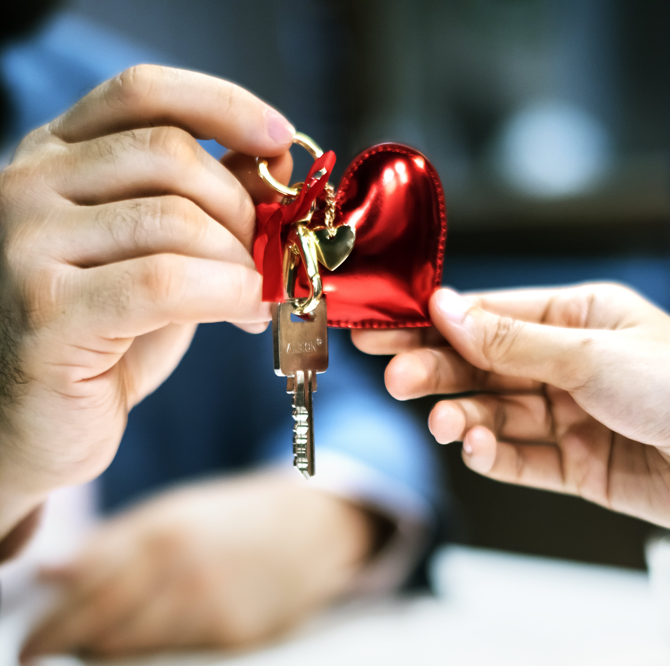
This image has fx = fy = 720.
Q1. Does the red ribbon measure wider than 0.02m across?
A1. no

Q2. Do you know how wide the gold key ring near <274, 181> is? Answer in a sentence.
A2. I'd put it at 0.021m.

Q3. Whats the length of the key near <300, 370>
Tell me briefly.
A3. Maybe 0.055m.

